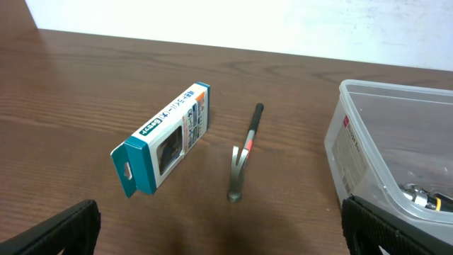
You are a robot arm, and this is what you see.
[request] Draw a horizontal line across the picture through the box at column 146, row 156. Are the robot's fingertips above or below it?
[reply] The robot's fingertips appear below the box at column 146, row 156 in the picture.
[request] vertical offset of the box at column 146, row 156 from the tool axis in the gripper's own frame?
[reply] For the arm to point straight at the box at column 146, row 156, its up/down shift in the gripper's frame is 0.052 m down.
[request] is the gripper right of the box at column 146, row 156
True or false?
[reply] True
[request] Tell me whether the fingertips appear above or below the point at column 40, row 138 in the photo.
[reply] In the photo, the fingertips are below the point at column 40, row 138.
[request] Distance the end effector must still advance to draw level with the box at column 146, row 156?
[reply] The approach depth from the fingertips to the box at column 146, row 156 is about 0.118 m.
